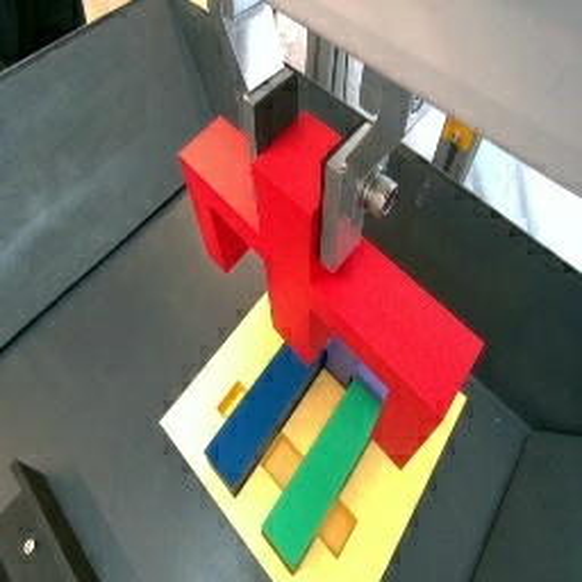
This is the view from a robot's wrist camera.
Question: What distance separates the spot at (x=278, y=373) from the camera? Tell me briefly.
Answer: Roughly 0.358m.

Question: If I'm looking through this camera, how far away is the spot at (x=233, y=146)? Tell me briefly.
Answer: The depth is 0.191m.

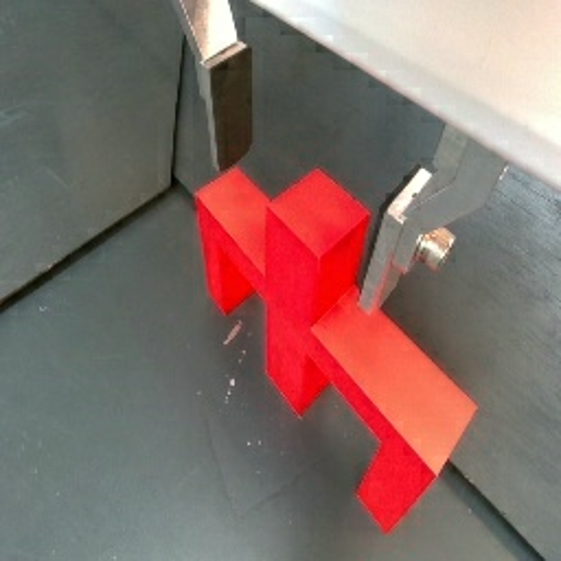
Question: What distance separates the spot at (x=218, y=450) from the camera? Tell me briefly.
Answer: Roughly 0.192m.

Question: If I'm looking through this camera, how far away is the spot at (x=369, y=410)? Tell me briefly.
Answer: The depth is 0.140m.

